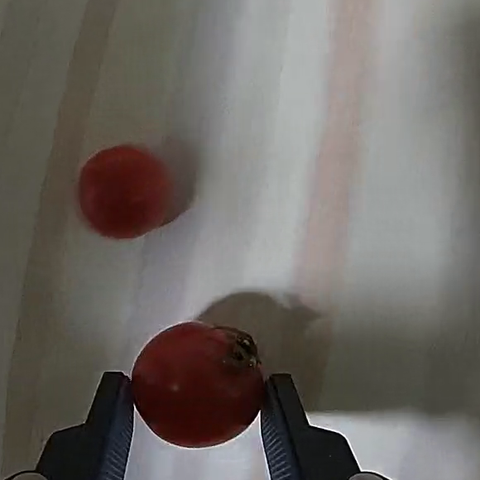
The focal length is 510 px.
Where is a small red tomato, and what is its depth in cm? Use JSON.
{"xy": [197, 396], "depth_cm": 10.7}
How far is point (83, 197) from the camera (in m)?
0.137
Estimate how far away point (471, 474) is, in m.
0.118
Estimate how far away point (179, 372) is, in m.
0.108
